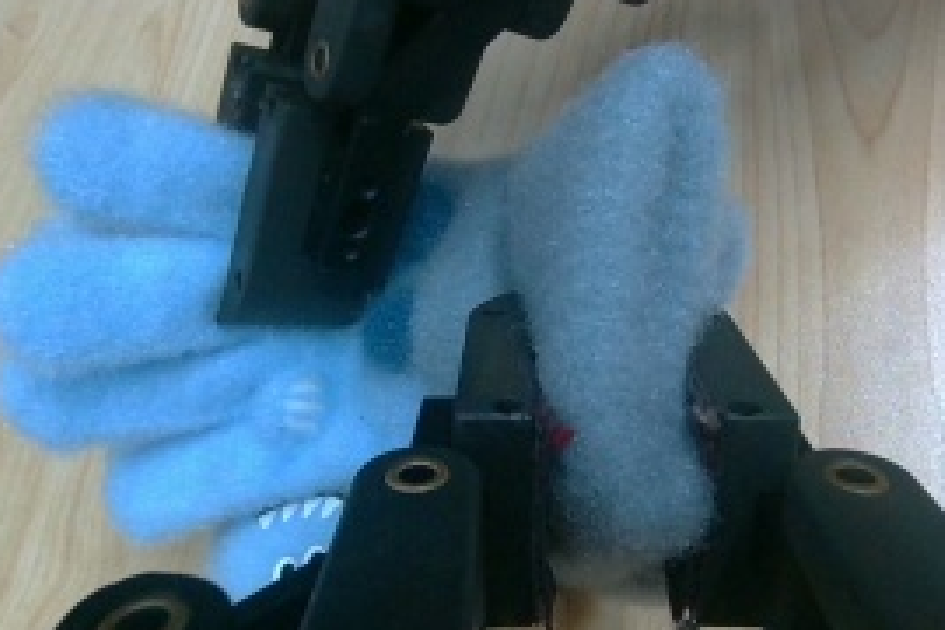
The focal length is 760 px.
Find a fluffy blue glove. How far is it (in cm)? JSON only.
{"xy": [239, 418], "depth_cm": 11.1}
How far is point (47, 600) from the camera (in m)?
0.18
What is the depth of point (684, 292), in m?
0.08
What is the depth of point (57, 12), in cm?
27.0
